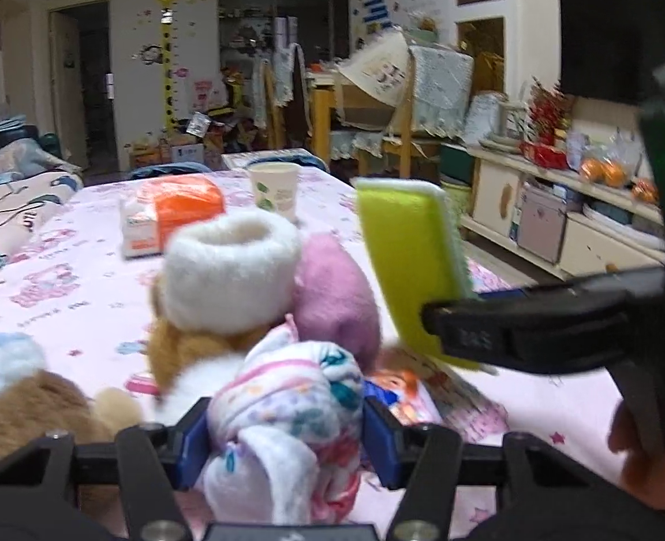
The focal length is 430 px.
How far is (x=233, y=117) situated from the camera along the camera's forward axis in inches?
140.07

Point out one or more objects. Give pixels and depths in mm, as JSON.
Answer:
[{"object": "white fluffy cuff", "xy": [230, 270], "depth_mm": 171}, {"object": "brown plush", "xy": [28, 421], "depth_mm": 115}, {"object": "small printed packet", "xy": [400, 392], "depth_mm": 194}]

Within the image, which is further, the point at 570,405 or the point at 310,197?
the point at 310,197

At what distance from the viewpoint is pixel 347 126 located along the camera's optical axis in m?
2.031

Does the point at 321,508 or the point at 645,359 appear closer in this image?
the point at 645,359

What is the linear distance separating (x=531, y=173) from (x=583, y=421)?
1248mm

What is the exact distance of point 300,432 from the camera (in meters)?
0.103

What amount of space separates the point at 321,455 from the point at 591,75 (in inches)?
62.50

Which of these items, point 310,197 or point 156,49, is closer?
point 310,197

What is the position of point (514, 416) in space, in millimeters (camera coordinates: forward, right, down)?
(212, 101, 77)

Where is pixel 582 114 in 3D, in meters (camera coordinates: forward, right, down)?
(1.299, 0.910, -0.576)

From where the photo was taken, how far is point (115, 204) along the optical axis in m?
0.635

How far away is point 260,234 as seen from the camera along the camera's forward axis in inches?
7.99

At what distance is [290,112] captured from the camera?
2.130 meters

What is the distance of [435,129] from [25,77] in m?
3.215

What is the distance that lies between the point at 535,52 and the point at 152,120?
3083mm

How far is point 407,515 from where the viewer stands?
0.209 ft

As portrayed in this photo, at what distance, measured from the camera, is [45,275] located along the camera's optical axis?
371 millimetres
